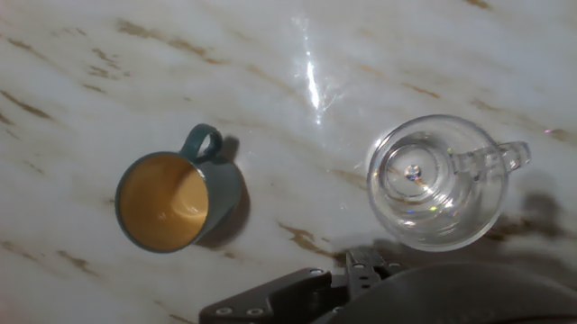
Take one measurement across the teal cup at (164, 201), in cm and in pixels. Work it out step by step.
Physical size: about 12.0 cm
Endpoints: (120, 227), (231, 163)
Size in the image = sqrt((231 - 120)^2 + (227 - 163)^2) = 128 px
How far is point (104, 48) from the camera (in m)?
0.444
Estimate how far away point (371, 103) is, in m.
0.408
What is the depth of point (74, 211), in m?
0.460
